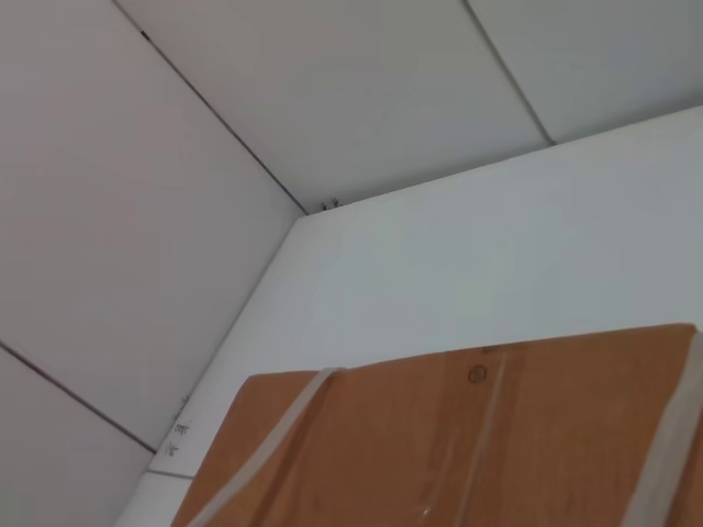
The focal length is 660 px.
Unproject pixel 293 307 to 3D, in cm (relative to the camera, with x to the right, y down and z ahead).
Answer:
(-8.3, 5.5, 85.0)

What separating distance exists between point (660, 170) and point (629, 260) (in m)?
0.101

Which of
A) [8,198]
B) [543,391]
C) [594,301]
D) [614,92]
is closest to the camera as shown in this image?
[543,391]

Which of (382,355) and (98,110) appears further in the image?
(98,110)

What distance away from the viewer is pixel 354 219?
0.908 m

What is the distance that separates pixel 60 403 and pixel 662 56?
0.738 m

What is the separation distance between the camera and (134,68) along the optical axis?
872 mm

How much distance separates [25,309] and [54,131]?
21.4 centimetres

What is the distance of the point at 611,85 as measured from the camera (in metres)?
0.617

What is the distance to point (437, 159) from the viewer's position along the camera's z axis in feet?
2.648

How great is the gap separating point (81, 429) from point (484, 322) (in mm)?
525

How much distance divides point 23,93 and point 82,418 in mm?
391

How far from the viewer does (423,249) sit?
0.734m

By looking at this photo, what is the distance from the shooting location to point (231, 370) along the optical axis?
2.809 feet

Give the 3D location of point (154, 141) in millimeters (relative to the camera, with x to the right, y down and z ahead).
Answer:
(-272, -165, 890)

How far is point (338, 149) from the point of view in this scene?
885 millimetres

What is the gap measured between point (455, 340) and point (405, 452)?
0.237 m

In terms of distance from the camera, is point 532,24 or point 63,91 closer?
point 532,24

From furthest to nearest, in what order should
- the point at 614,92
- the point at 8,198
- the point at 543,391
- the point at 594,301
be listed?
the point at 8,198 → the point at 614,92 → the point at 594,301 → the point at 543,391

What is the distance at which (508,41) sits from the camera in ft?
2.067

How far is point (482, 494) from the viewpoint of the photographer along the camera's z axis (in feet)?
1.028

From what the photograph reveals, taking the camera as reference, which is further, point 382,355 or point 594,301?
point 382,355

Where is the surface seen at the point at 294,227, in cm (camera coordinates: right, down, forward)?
(-10.0, -5.8, 103.3)
